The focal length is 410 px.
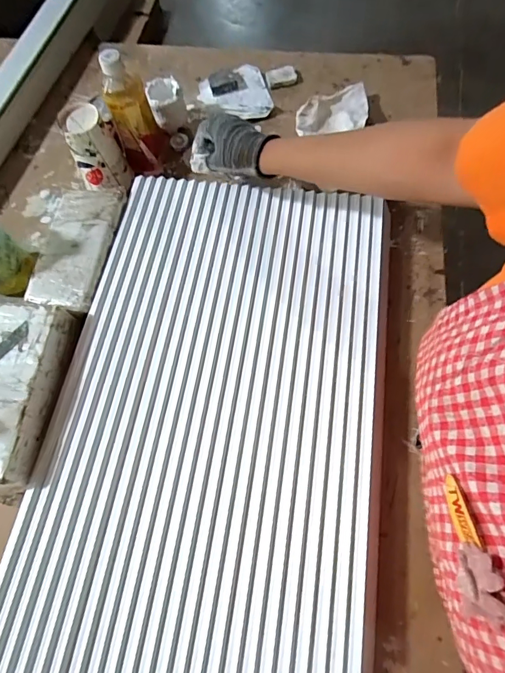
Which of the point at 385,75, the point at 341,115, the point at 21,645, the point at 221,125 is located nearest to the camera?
the point at 21,645

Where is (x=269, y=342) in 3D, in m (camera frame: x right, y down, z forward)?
(0.026, 0.010, 0.634)

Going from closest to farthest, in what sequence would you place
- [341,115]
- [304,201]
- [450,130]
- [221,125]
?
[450,130] → [221,125] → [304,201] → [341,115]

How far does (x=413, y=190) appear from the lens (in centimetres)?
42.5

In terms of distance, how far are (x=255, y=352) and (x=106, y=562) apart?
1.122ft

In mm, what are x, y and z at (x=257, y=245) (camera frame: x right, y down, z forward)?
(7, -145, 651)

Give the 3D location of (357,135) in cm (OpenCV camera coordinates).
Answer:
(11.6, -22.2, 45.1)

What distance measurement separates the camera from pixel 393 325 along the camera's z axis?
57.7cm

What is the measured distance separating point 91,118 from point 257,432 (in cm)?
52.6

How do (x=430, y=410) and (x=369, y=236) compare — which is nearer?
(x=430, y=410)

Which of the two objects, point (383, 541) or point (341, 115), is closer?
point (383, 541)

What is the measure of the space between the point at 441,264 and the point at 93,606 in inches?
25.21

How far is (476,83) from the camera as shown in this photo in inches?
64.44

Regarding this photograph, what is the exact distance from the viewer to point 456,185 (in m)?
0.394

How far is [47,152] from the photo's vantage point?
751 mm

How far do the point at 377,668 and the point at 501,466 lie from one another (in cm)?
36.6

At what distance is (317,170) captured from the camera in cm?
48.5

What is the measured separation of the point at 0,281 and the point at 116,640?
49.5 centimetres

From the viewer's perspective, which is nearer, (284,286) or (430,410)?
(430,410)

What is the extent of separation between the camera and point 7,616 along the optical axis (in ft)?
1.462

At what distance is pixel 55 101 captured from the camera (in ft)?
2.596

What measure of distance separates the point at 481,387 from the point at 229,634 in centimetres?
42.7

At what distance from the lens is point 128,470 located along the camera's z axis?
57.8 cm
